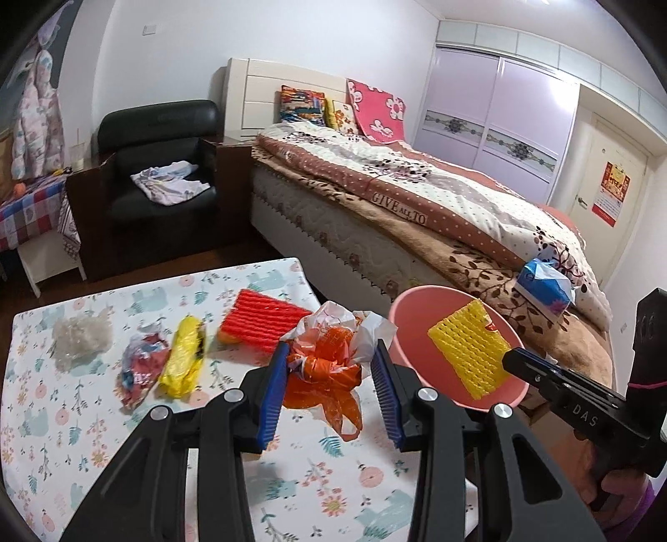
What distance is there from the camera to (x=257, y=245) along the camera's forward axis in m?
1.358

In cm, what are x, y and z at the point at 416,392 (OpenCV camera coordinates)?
(2.8, 3.6, 7.6)

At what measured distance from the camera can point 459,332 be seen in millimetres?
198

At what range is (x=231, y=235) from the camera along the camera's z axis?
4.118 ft

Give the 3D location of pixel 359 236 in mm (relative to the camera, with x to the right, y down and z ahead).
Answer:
(83, -138, 747)

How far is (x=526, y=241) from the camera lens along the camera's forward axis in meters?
0.485

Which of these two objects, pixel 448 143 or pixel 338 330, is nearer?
pixel 338 330

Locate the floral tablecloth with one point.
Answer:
(84, 438)

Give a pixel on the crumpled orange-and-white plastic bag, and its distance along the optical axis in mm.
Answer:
[329,359], 117 mm

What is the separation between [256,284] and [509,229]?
1.902 ft

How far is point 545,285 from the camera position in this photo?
39.7cm

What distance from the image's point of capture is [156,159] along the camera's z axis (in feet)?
3.564

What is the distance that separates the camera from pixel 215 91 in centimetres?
126.4

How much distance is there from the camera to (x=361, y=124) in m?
1.835

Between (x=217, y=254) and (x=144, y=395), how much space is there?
1.145m

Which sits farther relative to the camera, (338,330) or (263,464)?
(263,464)

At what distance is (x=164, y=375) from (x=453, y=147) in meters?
3.180

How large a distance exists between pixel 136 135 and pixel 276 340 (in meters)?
1.571

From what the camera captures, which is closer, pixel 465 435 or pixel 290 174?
pixel 465 435
